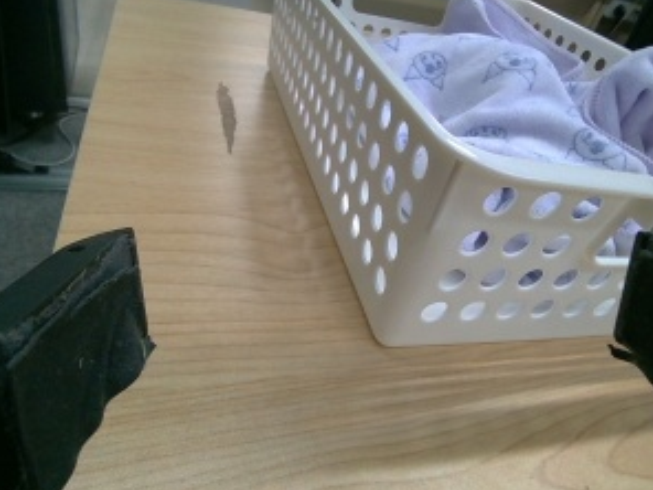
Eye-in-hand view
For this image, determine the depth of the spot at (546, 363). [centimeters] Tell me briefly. The spot at (546, 363) has a depth from the camera of 18.2 cm.
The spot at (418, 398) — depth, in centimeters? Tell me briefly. The z-distance from the camera to the spot at (418, 398) is 15.6 cm.
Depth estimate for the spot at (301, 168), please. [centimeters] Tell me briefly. The range from the camera to the spot at (301, 168) is 25.0 cm.
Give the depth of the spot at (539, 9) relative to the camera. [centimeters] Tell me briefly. Looking through the camera, the spot at (539, 9) is about 35.5 cm away.
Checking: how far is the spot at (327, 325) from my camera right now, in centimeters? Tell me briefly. From the viewpoint of this photo, the spot at (327, 325) is 17.1 cm away.
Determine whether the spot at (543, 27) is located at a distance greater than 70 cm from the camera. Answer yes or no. No.
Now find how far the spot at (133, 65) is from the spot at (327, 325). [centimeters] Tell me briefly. distance from the spot at (327, 325) to the spot at (133, 65) is roughly 22.8 cm
